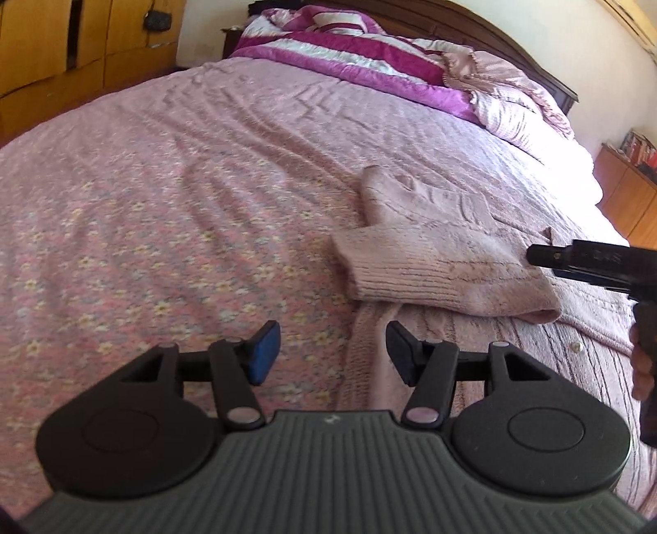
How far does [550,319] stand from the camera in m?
0.222

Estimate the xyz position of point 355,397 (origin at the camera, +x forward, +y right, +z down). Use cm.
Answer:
(14.5, 1.2, 7.5)

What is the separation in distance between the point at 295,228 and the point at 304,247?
0.082 ft

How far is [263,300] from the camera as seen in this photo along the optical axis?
0.597ft

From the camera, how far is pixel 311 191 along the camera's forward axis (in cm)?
29.9

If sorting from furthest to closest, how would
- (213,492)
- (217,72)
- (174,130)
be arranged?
(217,72)
(174,130)
(213,492)

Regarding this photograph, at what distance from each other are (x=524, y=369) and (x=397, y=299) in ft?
0.379

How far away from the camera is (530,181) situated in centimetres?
69.8

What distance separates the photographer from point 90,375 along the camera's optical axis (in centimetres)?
11.1

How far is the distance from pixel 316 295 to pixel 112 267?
0.141 metres

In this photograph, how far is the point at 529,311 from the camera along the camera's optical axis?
22.0 cm

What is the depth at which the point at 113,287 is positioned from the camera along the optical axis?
155 millimetres

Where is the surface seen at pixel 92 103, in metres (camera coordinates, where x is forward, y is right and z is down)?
(0.382, -0.448, -0.277)

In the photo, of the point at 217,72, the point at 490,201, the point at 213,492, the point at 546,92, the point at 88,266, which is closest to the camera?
the point at 213,492

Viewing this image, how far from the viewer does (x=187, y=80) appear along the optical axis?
1.967ft

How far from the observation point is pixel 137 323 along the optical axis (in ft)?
0.475

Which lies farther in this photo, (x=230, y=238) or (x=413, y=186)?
(x=413, y=186)

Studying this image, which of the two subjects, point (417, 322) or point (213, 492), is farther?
point (417, 322)

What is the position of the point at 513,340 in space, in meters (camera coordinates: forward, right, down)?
(0.209, 0.147, 0.071)

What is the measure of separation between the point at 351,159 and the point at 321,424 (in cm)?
36.9

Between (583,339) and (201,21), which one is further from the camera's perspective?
(201,21)

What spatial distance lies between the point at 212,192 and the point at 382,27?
6.413 ft

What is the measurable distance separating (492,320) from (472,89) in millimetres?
1178
